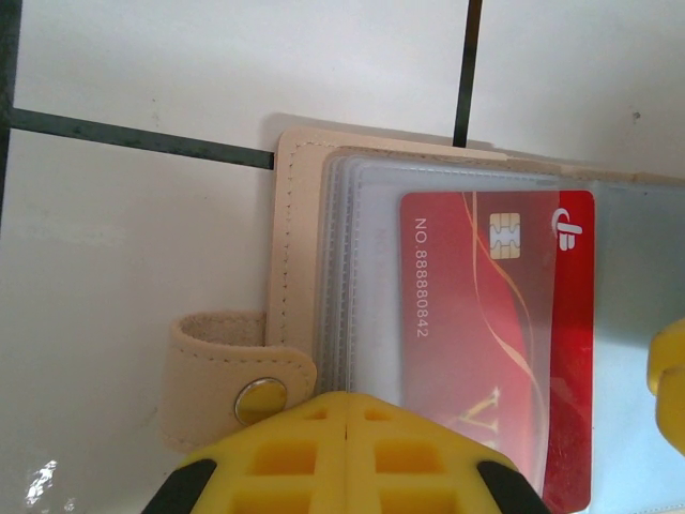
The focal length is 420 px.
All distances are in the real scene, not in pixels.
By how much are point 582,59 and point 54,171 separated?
0.136m

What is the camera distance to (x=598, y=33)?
4.70 inches

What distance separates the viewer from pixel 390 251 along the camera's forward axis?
0.316 feet

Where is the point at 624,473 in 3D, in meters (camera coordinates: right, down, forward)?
(0.082, 0.061, 0.120)

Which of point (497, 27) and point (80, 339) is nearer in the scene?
point (80, 339)

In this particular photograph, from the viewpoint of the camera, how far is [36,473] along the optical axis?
0.279 feet

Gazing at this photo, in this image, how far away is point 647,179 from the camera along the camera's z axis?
0.125m

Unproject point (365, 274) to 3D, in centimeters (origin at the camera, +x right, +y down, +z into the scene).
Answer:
(0.6, 0.3, 9.6)

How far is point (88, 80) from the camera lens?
8.4 cm

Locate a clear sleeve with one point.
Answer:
[364, 278]

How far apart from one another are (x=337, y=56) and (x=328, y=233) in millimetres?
42

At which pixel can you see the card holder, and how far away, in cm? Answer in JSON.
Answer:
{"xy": [305, 214], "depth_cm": 9.8}

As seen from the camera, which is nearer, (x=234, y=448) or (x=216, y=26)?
(x=234, y=448)

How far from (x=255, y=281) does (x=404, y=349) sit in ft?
0.123

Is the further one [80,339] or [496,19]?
[496,19]

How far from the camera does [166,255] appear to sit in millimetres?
90

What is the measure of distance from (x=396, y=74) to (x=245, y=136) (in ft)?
0.131

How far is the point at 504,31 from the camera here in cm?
11.1

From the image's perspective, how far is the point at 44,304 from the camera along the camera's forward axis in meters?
0.084
